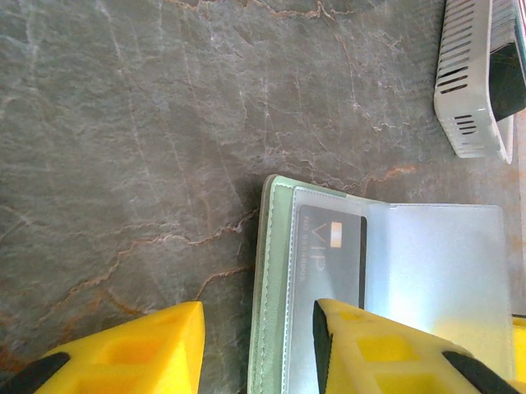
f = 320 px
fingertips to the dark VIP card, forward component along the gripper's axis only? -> 0.043 m
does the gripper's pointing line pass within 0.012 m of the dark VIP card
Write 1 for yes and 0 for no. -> 0
